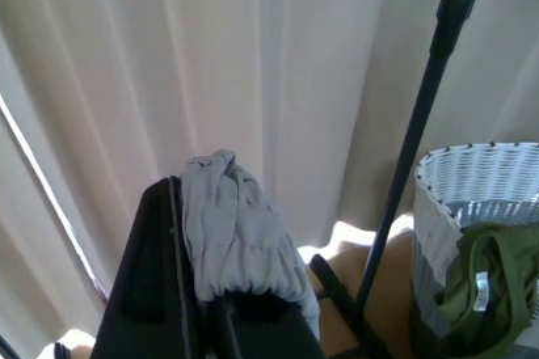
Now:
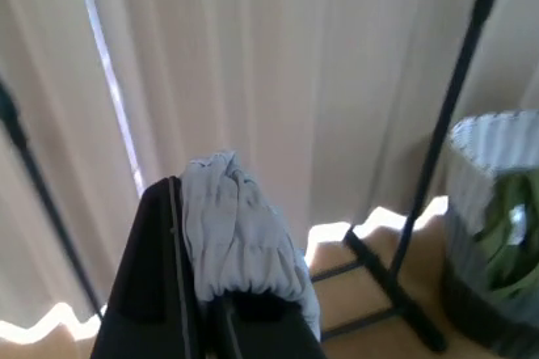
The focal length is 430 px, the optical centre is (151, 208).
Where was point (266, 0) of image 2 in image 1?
[195, 26]
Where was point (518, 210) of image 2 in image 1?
[482, 276]
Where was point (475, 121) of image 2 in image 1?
[447, 151]
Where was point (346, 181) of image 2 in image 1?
[309, 209]
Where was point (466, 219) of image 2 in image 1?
[431, 266]
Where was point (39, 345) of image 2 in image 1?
out of view
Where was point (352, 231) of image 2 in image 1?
[318, 257]
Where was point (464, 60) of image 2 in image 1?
[425, 100]
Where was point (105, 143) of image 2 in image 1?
[19, 189]
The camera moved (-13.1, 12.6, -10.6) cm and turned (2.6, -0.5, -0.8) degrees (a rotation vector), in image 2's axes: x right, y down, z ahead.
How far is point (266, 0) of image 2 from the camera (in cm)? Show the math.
Match in image 1: (195, 26)
Lens distortion: small
Corrected for the turn = (195, 26) rotated by (-2.6, 0.5, 0.8) degrees = (200, 49)
Shift in x = 200 - 266 = -66 px
Pixels from centre = 200 - 151 = 49 px
Depth = (focal length · move right - pixels from centre · move ahead) / shift = (430 · (-13.1) - 49 · (-10.6)) / (-66) = (-5633 - (-519.4)) / (-66) = -5113.6 / (-66) = 77.5 cm
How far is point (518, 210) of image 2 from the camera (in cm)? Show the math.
Match in image 1: (482, 276)
Lens distortion: too large to triangulate
Depth ≈ 70.9 cm
